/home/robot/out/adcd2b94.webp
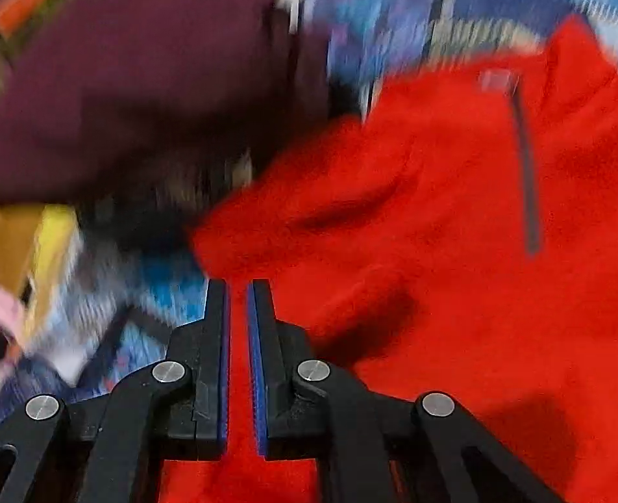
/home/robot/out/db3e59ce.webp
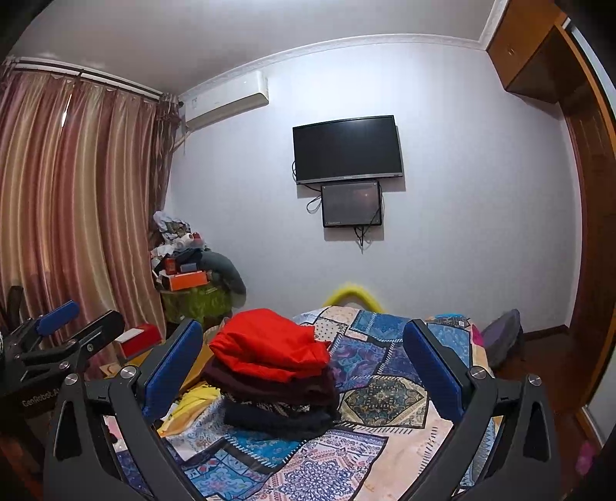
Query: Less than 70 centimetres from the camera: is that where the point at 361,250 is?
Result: No.
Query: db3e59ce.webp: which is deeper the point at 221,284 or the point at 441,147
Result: The point at 221,284.
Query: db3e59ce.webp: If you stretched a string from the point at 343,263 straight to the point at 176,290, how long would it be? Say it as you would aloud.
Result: One hundred twenty centimetres.
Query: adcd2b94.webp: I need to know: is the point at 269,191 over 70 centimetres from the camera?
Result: No.
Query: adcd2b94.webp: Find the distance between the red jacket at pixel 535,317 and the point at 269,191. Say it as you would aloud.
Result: Twenty centimetres.
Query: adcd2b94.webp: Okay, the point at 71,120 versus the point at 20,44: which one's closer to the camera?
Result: The point at 71,120.
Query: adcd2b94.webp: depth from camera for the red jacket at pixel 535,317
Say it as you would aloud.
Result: Twenty-one centimetres.
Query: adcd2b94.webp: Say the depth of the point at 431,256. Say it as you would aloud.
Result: Twenty-seven centimetres.
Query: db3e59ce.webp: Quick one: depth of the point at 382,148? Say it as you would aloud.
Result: One hundred thirty-five centimetres.
